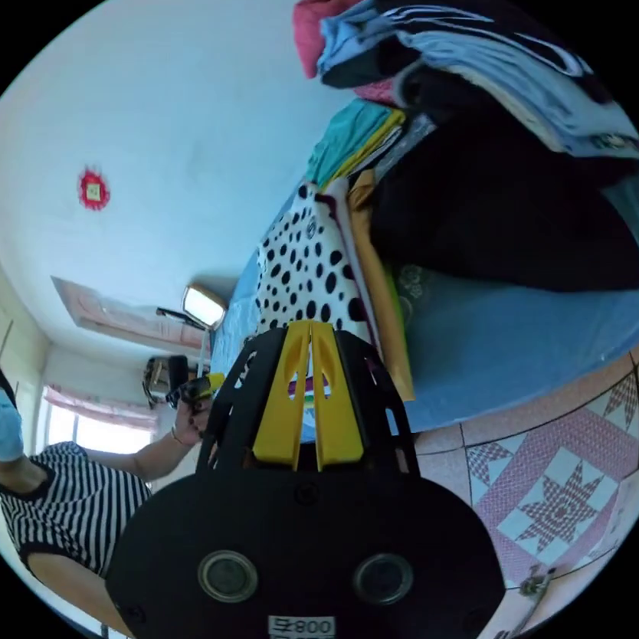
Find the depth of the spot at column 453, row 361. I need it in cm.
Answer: Close to 24 cm.
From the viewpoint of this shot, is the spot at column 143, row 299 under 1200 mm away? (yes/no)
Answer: no
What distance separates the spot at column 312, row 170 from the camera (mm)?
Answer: The camera is 605 mm from the spot at column 312, row 170.
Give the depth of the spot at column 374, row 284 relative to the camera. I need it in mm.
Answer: The depth is 314 mm.
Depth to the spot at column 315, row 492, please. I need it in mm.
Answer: It's 44 mm away.
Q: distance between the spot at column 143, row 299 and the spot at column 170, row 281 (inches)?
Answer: I get 19 in.
